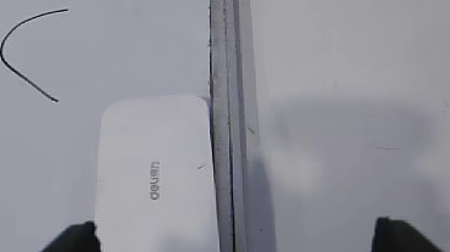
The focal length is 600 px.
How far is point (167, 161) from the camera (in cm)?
31.2
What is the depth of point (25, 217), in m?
0.330
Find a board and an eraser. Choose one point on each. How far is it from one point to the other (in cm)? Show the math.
Board: pixel (226, 48), depth ≈ 40.1 cm
Eraser: pixel (156, 212), depth ≈ 29.4 cm
Offset in the image plane ≈ 10.1 cm
Depth offset = 40.1 - 29.4 = 10.7 cm
Total distance = √(offset in the image plane² + depth offset²) = √(10.1² + 10.7²) = 14.7 cm
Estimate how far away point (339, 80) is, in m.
0.401
